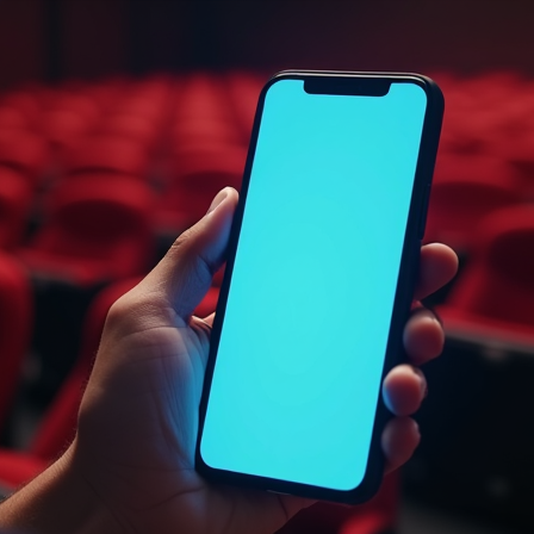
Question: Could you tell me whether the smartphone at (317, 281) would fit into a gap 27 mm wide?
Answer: no

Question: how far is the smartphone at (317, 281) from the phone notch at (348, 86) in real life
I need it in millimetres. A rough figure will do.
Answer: 70 mm

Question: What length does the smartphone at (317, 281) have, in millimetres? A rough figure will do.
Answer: 147 mm

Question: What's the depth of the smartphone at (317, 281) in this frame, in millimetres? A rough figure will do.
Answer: 430 mm

